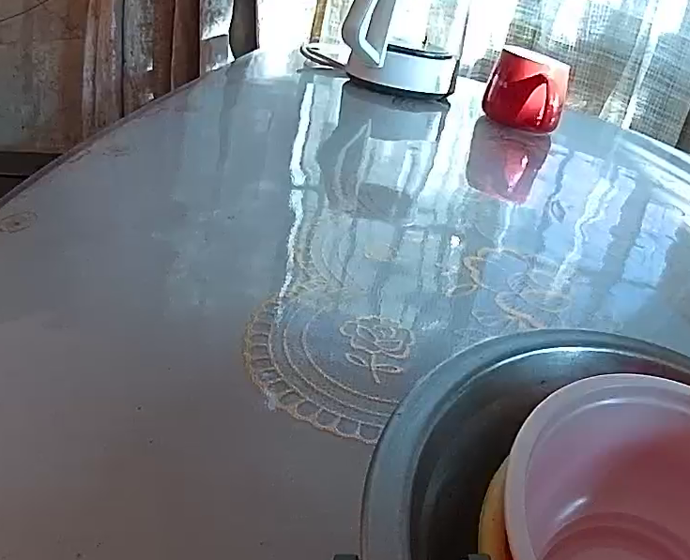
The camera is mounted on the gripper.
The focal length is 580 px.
1. What's the depth of the point at (241, 133) in this frame in centimeters? Number only.
46.3
2. Is the point at (341, 225) further back in the scene than the point at (674, 361)? (yes/no)
Yes.
3. Can you tell how far the point at (531, 118) is from the camera in centimeters? Number only.
60.0
4. In this picture, how far from the camera is the point at (82, 193) in centimeters? Number only.
34.5
5. What depth does the camera see the point at (136, 388) at in centimeters? Number only.
20.8
6. If I'm looking through this camera, how far away is the point at (149, 343) in centimeters? Number only.
23.1
